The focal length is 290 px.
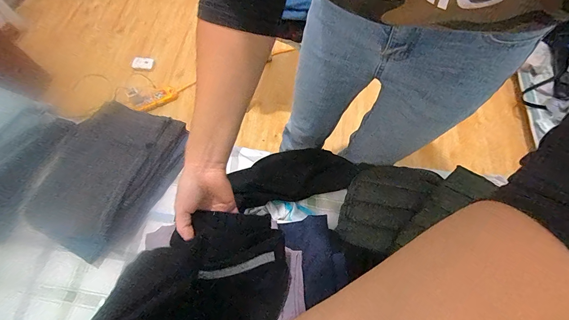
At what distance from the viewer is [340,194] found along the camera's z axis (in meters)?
0.606

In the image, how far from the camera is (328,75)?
0.537m

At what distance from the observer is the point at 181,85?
1.437 meters

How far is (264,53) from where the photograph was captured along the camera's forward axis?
1.042 ft

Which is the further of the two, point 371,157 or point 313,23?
point 371,157

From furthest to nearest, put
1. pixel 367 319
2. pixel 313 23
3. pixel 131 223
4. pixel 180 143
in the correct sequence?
pixel 180 143 → pixel 131 223 → pixel 313 23 → pixel 367 319

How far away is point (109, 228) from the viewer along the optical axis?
0.550 metres

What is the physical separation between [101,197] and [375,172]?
21.07 inches

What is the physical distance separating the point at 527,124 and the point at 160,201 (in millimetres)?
1329

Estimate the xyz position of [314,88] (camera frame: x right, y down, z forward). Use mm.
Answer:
(60, -143, 573)

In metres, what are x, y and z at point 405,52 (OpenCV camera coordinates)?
(0.171, -0.152, 0.405)

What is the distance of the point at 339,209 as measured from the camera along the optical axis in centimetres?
59.1

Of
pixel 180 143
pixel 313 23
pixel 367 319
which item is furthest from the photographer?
pixel 180 143

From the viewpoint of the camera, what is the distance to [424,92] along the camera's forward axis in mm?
448

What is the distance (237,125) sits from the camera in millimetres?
347

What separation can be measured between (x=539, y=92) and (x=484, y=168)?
0.352 meters

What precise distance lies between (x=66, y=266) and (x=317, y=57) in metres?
0.647

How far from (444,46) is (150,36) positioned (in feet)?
4.899

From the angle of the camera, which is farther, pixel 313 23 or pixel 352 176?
pixel 352 176

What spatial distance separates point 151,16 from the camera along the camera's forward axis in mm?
1490

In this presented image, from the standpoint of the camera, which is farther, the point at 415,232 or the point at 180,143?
the point at 180,143

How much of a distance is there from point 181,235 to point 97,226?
28.2cm

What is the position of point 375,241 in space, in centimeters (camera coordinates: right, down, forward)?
(16.3, 14.7, 51.5)
